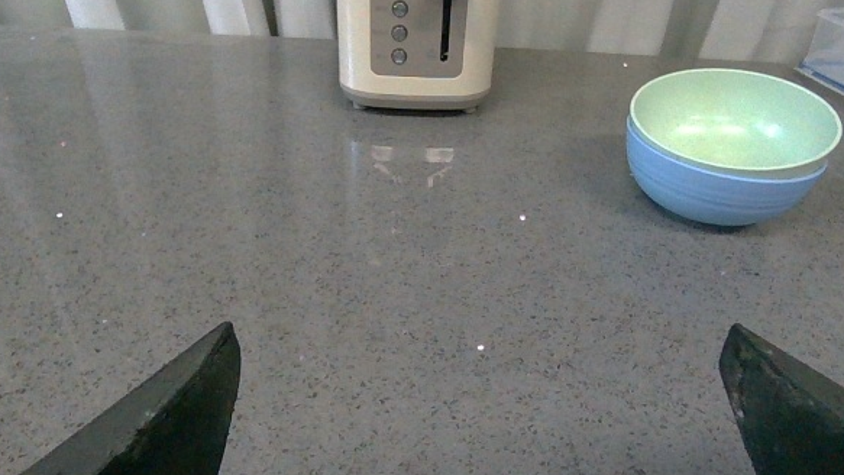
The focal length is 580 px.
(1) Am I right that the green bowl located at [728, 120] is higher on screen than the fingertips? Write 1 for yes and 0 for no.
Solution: 1.
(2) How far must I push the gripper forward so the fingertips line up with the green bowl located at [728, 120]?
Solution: 0.362 m.
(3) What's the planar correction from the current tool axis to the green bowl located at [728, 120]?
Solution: Right: 0.239 m, then down: 0.090 m.
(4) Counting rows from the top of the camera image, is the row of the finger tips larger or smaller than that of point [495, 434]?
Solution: Smaller.
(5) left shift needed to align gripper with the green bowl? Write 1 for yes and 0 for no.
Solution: 0
